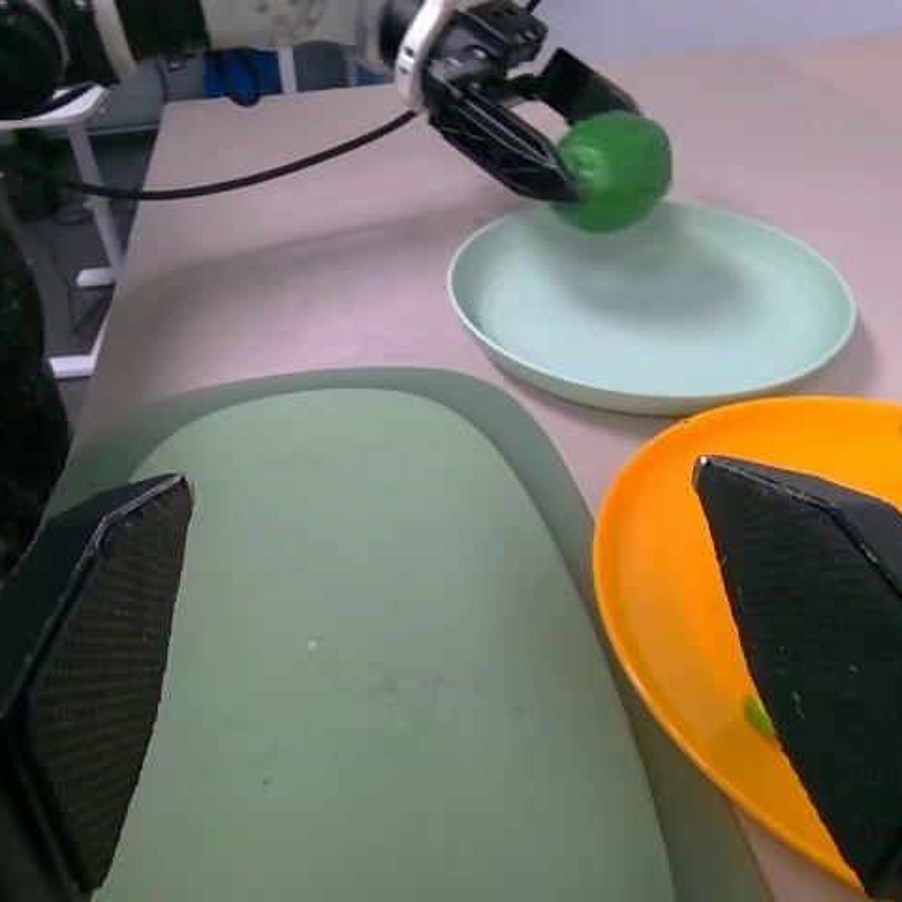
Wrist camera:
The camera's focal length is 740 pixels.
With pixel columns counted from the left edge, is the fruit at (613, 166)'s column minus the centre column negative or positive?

positive

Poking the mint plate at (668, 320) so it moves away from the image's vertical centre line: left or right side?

left

